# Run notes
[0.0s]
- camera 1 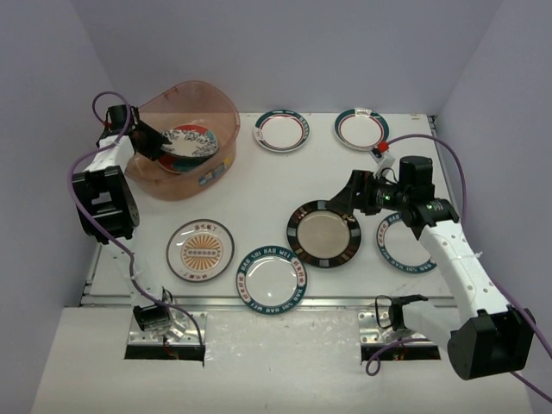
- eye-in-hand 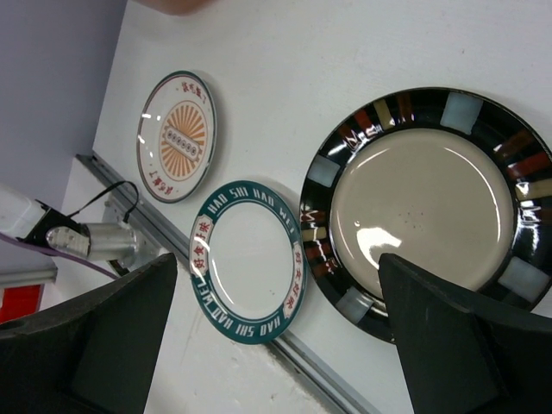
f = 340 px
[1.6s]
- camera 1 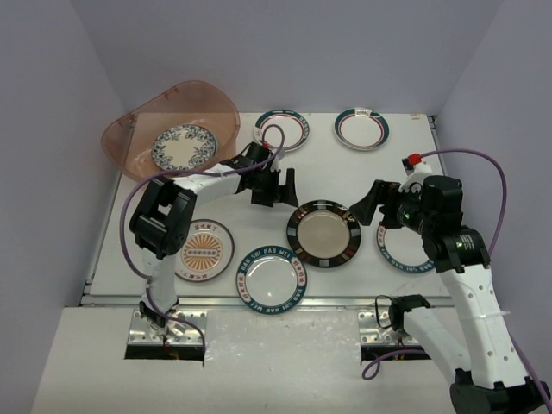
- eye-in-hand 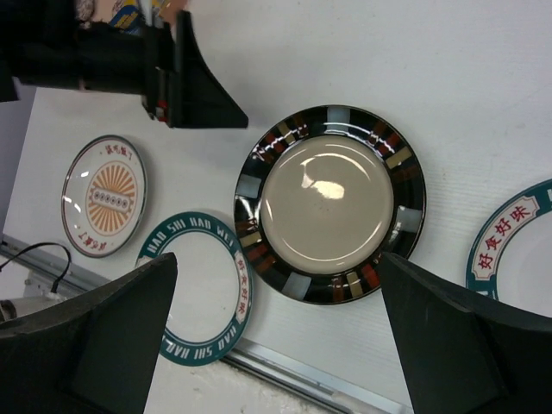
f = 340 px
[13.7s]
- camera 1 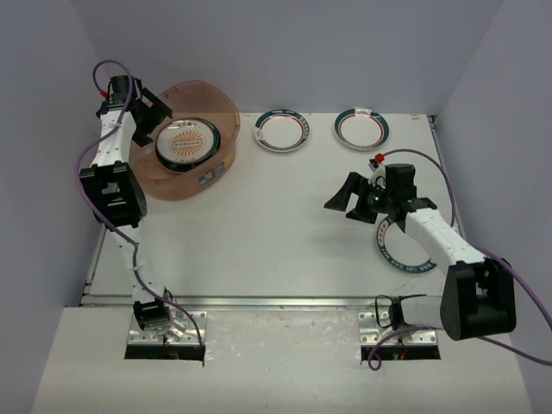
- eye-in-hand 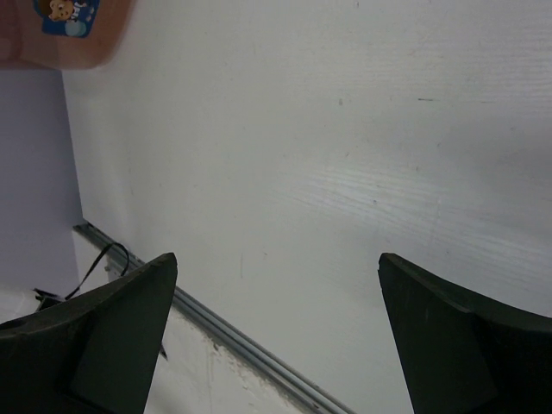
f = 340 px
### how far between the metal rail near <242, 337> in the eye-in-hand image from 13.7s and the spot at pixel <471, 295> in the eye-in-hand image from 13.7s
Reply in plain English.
The distance is about 34.0 cm.

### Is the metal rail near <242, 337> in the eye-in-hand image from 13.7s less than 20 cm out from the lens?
No.

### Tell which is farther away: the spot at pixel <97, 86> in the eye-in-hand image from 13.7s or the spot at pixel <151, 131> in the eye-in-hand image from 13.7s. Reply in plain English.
The spot at pixel <97, 86> in the eye-in-hand image from 13.7s is the farther one.

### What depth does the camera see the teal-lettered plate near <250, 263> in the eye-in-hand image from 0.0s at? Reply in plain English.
43.1 cm.

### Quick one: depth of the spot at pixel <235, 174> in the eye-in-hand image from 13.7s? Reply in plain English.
Approximately 34.5 cm.

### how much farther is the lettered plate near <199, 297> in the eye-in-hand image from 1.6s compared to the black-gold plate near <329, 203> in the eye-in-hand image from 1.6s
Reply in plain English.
6.3 cm farther.

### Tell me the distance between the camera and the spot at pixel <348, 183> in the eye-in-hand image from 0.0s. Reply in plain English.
The depth is 34.2 cm.

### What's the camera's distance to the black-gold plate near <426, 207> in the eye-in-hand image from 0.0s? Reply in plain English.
It's about 29.9 cm away.

